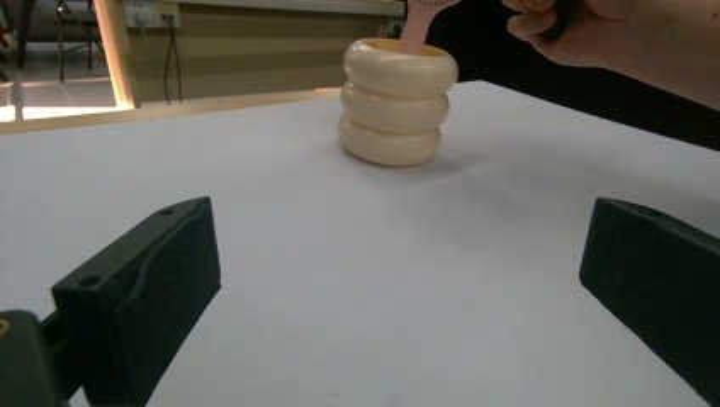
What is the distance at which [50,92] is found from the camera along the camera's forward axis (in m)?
2.351

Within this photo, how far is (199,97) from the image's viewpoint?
59.24 inches

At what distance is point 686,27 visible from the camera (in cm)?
25.5

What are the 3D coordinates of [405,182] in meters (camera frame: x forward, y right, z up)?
(0.326, 0.039, 0.019)

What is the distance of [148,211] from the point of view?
246 mm

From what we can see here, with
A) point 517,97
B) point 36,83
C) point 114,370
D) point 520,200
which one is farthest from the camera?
point 36,83

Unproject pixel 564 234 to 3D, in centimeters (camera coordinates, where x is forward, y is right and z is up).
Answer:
(28.3, 15.8, -2.4)

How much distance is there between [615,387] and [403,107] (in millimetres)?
236

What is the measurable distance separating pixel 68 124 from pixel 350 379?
1.330ft

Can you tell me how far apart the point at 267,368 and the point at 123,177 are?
0.207m

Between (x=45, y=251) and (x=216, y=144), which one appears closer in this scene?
(x=45, y=251)

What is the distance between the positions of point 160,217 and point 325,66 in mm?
1836

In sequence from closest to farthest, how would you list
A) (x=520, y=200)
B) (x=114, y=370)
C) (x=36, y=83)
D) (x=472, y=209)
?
1. (x=114, y=370)
2. (x=472, y=209)
3. (x=520, y=200)
4. (x=36, y=83)

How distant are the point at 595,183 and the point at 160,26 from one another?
4.865ft

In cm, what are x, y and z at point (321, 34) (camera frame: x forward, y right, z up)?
(169.9, -17.8, 78.4)

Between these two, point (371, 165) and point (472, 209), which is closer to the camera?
point (472, 209)

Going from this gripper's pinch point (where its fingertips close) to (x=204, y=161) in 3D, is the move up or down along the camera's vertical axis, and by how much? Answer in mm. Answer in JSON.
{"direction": "up", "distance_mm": 38}

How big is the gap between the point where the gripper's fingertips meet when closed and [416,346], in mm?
98

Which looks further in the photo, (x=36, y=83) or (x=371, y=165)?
(x=36, y=83)

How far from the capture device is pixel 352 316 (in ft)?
0.628

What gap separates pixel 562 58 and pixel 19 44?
3859 millimetres

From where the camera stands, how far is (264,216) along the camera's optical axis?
0.258m

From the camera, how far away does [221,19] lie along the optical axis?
142.0cm

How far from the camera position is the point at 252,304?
190 mm

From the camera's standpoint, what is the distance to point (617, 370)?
0.594ft

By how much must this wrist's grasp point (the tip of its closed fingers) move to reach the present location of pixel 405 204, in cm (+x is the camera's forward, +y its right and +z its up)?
(18.2, 2.6, 0.2)

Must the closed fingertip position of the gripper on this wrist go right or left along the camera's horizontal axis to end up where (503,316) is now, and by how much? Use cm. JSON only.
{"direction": "right", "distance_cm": 6.9}
